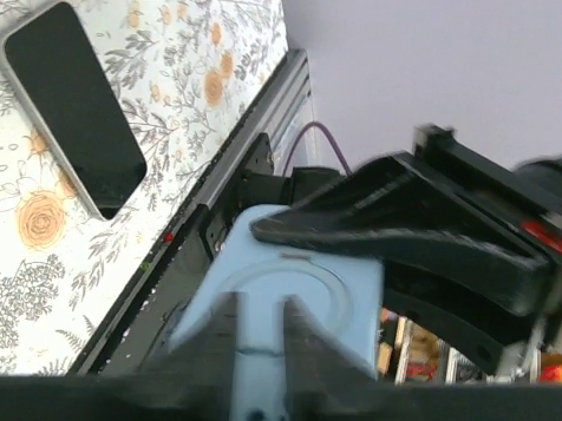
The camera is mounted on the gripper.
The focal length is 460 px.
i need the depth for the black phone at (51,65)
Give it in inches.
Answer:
Approx. 11.5 inches.
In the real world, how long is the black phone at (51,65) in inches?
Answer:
Approx. 5.7 inches.
